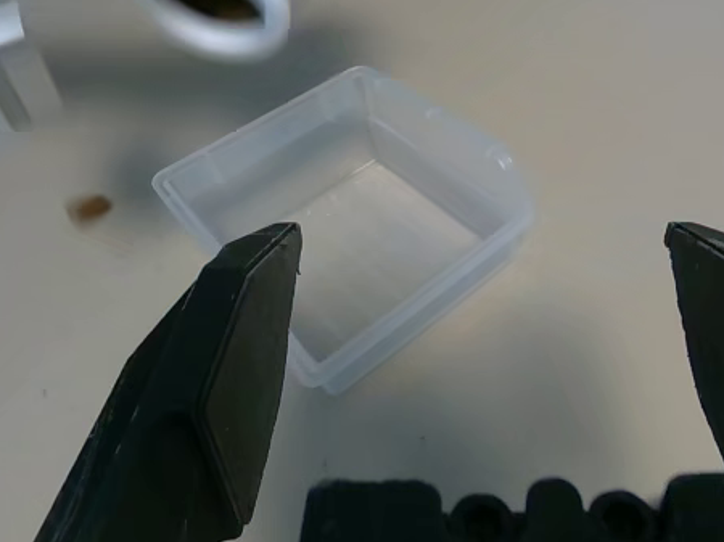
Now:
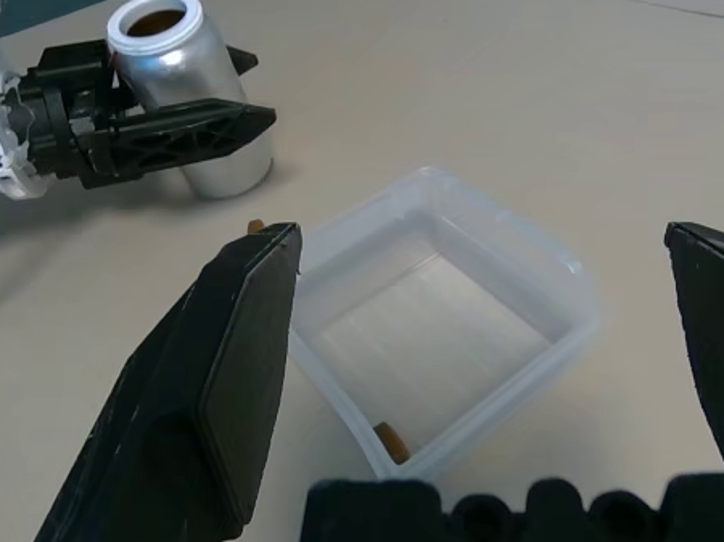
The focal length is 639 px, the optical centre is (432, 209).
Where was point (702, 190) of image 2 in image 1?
[644, 86]
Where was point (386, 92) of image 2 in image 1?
[325, 1]
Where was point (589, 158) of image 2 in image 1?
[531, 59]
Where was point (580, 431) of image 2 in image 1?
[508, 324]
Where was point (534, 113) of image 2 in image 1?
[477, 16]
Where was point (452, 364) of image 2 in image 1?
[383, 265]
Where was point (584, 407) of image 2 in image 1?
[514, 300]
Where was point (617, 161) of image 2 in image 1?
[559, 61]
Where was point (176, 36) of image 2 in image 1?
moved
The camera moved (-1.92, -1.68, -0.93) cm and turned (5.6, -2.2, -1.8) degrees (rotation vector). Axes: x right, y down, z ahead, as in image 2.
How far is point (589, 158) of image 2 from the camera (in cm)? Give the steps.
In image 1: (531, 59)
Lens distortion: small
Without the rotation = (531, 59) rotated by (-5.6, 2.2, 1.8) degrees = (558, 126)
Disparity in y = 126 - 158 = -32 px
Pixels from centre = 126 - 209 = -83 px
Depth = (focal length · move down - pixels from centre · move ahead) / disparity = (639 · (-1.68) - (-83) · (-0.93)) / (-32) = (-1073.52 - 77.19) / (-32) = -1150.71 / (-32) = 36.0 cm
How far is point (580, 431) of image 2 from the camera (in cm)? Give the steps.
In image 1: (508, 324)
Lens distortion: small
Without the rotation = (508, 324) rotated by (-5.6, 2.2, 1.8) degrees = (530, 393)
Disparity in x = 530 - 580 = -50 px
Pixels from centre = 530 - 432 = 98 px
Depth = (focal length · move right - pixels from centre · move ahead) / disparity = (639 · (-1.92) - 98 · (-0.93)) / (-50) = (-1226.88 - (-91.14)) / (-50) = -1135.74 / (-50) = 22.7 cm
